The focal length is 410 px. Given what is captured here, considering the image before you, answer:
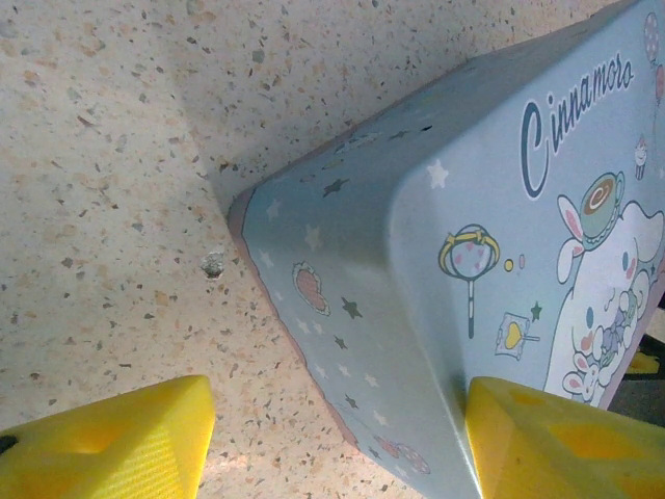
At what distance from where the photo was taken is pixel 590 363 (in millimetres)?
137

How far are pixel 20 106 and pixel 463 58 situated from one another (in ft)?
0.62

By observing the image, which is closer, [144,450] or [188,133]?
[144,450]

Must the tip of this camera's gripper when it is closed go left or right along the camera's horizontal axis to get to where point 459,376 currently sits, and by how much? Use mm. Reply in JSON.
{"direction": "right", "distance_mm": 27}

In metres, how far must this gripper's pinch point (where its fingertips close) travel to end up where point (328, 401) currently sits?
0.07

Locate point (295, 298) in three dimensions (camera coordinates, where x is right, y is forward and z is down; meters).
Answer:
(-0.011, 0.117, 0.014)

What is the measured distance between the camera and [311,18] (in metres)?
0.15

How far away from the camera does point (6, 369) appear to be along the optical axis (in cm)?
10.0

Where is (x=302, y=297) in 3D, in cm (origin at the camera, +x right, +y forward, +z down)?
(-0.8, 11.2, 1.3)

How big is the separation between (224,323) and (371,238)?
79 millimetres

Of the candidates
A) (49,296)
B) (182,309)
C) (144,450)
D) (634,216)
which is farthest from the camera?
(634,216)

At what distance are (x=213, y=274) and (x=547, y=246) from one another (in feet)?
0.33

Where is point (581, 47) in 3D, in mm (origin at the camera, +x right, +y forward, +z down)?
(70, 112, -57)

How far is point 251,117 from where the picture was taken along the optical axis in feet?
0.44

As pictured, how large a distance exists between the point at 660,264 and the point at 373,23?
16.3 centimetres

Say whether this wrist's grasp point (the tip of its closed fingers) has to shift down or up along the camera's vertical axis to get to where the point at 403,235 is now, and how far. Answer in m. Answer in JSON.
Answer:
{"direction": "up", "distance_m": 0.037}

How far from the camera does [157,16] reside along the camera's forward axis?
0.376 ft

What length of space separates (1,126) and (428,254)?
10.4 centimetres

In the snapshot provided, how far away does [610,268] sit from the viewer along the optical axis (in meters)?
0.14

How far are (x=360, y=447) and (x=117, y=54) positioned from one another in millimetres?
159

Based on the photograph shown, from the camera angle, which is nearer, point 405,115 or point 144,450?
point 144,450

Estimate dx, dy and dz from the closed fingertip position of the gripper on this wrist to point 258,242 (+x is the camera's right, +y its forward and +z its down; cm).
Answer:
(-2.3, 2.4, -3.6)

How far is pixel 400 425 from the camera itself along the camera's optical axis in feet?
0.38

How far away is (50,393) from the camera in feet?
0.35

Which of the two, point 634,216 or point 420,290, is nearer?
point 420,290

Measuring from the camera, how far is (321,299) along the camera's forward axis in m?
0.10

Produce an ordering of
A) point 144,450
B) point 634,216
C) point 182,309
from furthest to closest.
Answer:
point 634,216, point 182,309, point 144,450
